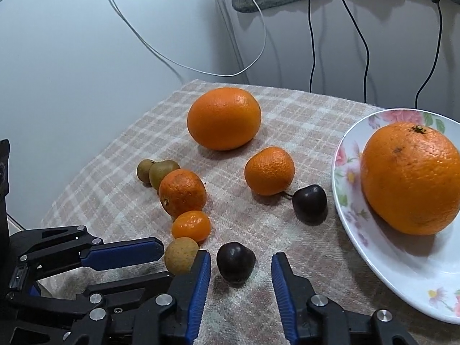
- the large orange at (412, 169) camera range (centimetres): 8.3
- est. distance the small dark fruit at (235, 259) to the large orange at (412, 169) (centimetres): 10.8
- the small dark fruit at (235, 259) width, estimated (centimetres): 2.3
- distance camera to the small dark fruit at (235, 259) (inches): 5.0
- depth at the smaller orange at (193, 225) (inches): 6.0
